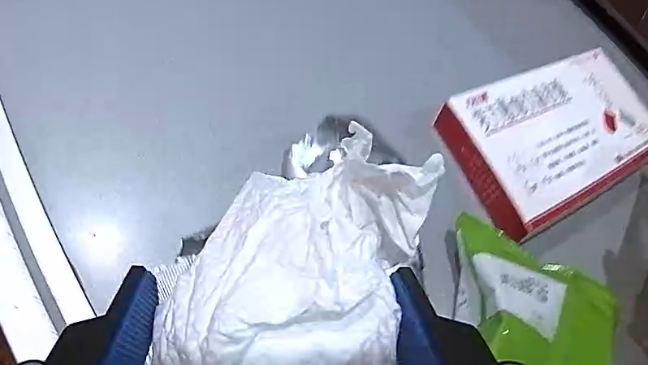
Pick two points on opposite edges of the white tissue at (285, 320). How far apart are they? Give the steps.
Real size ≈ 4.9 cm
Endpoints: (167, 302), (395, 338)
Size in pixels = √((395 - 167)² + (338 - 302)²) = 231 px
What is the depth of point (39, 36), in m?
0.235
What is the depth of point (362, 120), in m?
0.224
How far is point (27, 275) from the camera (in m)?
0.158
